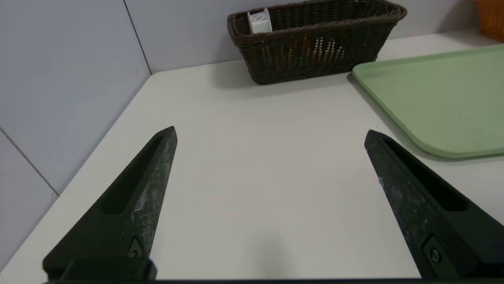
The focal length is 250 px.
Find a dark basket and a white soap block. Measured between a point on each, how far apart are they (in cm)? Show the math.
Dark basket: at (328, 36), depth ≈ 41.1 cm
White soap block: at (260, 22), depth ≈ 44.8 cm
Difference in the image plane ≈ 11.7 cm
Depth difference = 44.8 - 41.1 = 3.7 cm
Distance = sqrt(difference in the image plane^2 + depth difference^2) = sqrt(11.7^2 + 3.7^2) = 12.3 cm
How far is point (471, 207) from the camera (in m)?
0.074
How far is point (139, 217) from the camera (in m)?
0.079
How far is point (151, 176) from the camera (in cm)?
8.9
